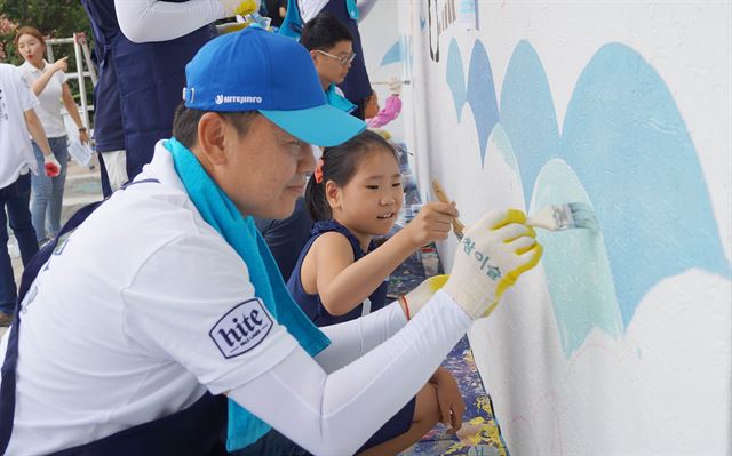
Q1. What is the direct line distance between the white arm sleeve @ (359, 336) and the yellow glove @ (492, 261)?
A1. Taking depth into account, the white arm sleeve @ (359, 336) and the yellow glove @ (492, 261) are 0.49 m apart.

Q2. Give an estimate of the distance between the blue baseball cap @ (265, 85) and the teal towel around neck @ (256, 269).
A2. The vector from the blue baseball cap @ (265, 85) to the teal towel around neck @ (256, 269) has a length of 0.27 m.

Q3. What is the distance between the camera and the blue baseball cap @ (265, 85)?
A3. From the viewpoint of this photo, the blue baseball cap @ (265, 85) is 1.52 m away.

